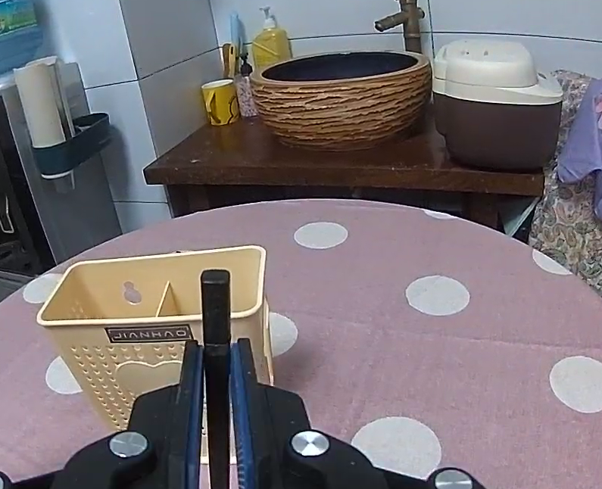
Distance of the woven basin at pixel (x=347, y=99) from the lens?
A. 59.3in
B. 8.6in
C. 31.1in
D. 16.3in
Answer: C
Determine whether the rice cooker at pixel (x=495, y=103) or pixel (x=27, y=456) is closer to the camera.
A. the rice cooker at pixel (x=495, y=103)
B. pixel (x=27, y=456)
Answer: B
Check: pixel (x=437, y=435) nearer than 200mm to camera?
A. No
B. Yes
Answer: A
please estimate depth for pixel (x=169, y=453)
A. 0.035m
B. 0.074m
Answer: B
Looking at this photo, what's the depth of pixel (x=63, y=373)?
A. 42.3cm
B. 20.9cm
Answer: A
